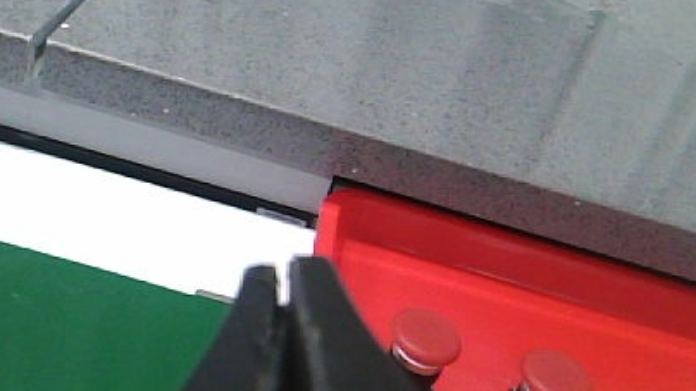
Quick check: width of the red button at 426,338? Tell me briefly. Measured across, the red button at 426,338 comes to 3.5cm.
